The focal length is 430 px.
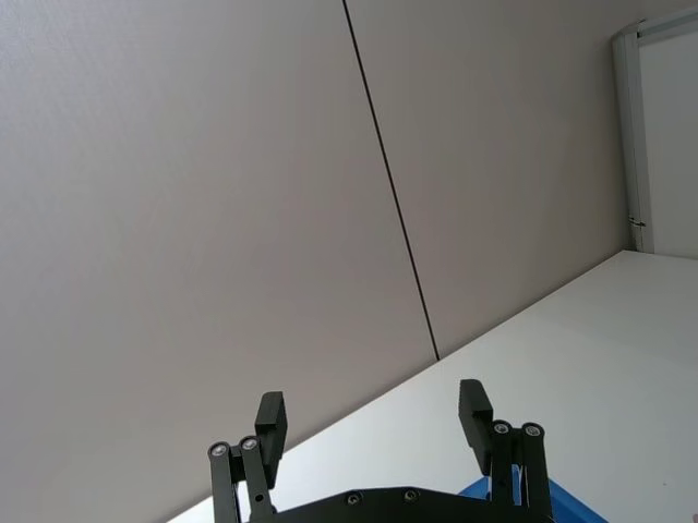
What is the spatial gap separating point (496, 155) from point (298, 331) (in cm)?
37.2

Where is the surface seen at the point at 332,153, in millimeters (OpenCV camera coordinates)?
(-22, -120, 506)

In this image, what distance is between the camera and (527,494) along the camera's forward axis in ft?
0.446

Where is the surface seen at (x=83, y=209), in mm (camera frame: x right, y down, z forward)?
(-252, -43, 401)

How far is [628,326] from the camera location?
56.4cm

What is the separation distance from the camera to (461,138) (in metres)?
0.583

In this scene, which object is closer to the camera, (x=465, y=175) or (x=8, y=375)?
(x=8, y=375)

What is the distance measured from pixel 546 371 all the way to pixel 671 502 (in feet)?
0.641

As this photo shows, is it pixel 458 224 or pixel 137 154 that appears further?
pixel 458 224

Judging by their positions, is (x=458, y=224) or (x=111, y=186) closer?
(x=111, y=186)

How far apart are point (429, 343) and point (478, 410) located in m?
0.464

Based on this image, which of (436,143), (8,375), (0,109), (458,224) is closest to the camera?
(0,109)

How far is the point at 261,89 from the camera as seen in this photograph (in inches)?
18.06

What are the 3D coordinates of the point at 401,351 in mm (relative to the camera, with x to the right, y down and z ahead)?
(70, 133, 594)

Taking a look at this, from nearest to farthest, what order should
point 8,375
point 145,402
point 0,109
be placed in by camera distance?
1. point 0,109
2. point 8,375
3. point 145,402

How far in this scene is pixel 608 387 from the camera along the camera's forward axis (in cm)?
47.3

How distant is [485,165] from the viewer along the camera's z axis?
1.996 ft

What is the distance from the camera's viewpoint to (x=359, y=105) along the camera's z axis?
0.511m

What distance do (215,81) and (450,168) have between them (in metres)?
0.317

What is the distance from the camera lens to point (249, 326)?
1.615ft

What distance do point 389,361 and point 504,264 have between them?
0.234 metres

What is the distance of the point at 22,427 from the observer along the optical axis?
40.3 centimetres

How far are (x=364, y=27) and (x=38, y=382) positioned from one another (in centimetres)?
50.8
